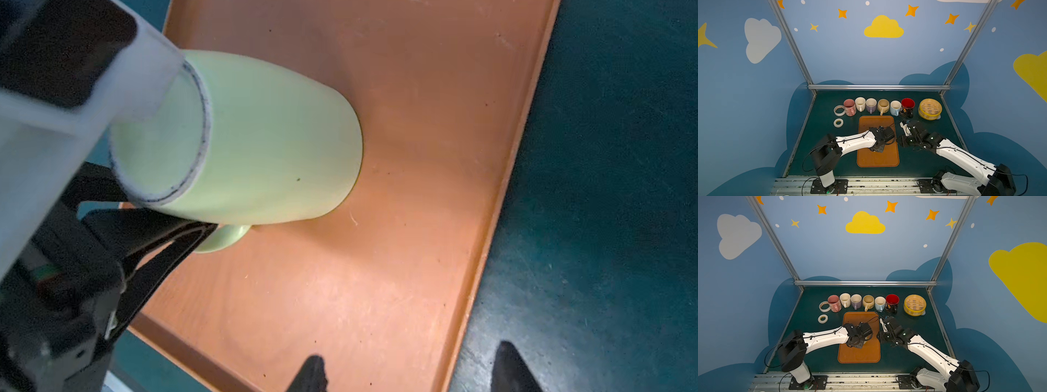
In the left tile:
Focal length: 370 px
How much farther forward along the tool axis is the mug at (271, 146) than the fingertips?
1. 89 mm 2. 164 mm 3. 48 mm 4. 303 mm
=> 1
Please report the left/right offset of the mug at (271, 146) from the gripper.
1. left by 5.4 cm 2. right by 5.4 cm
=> 1
